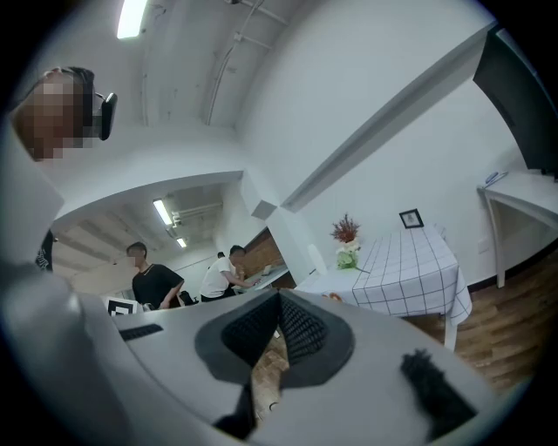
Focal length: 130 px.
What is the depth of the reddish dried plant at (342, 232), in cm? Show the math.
Physical size ≈ 18.3 cm
Endpoints: (336, 239), (353, 221)
Size in pixels = √((353 - 336)² + (239 - 221)²) = 25 px
Depth = focal length × physical size / size in pixels = 130 × 18.3 / 25 = 95.2 cm
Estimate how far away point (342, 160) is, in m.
1.004
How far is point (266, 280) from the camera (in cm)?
163.7
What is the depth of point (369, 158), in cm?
83.1
